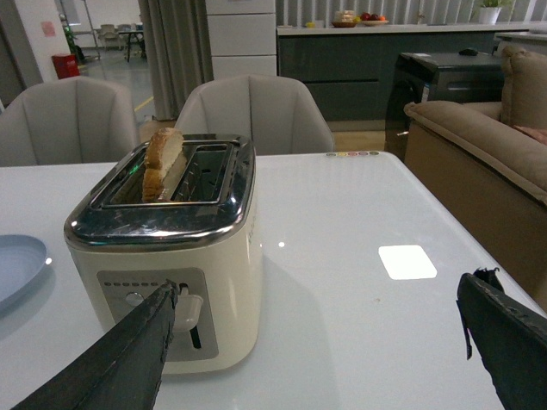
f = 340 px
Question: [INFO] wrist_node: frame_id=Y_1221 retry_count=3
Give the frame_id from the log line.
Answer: Y_1221

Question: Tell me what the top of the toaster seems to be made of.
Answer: It seems to be made of shiny, polished metal.

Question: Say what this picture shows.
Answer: A cream toaster with a slice of bread sticking out of it stands on a white table, with dark gripper fingers at the edges of the view.

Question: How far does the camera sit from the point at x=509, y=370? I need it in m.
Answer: about 0.080 metres

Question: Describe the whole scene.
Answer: A cream toaster with a metal top and a slice of bread in it sits on a glossy white table, next to part of a pale plate. Two grey chairs are on the far side of the table and a brown sofa is on the right. Behind them are a dark green counter, white drawers, a curtain and an opening to another area.

